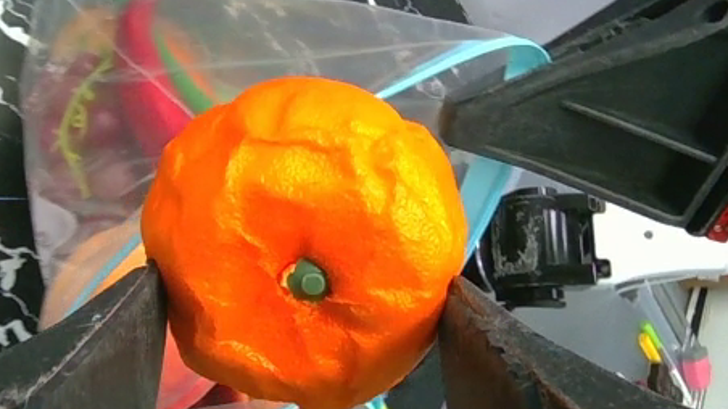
Do you know how wide the ribbed orange-yellow toy @ [305, 231] is? Answer in cm. Tell me briefly. Answer: About 5.9 cm.
If I'm looking through this camera, how far away is the ribbed orange-yellow toy @ [305, 231]? Answer in cm. Tell me briefly. Answer: About 12.8 cm.
